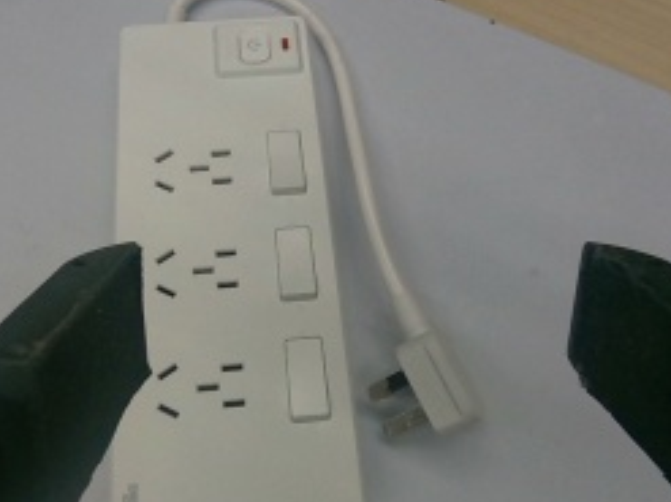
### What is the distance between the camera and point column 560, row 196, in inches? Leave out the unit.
10.8

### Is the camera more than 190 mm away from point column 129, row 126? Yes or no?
Yes.

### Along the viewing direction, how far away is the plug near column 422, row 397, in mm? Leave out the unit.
209

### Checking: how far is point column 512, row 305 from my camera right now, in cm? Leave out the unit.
25.4

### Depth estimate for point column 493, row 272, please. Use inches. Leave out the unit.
10.2

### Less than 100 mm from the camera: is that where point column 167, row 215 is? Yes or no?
No.

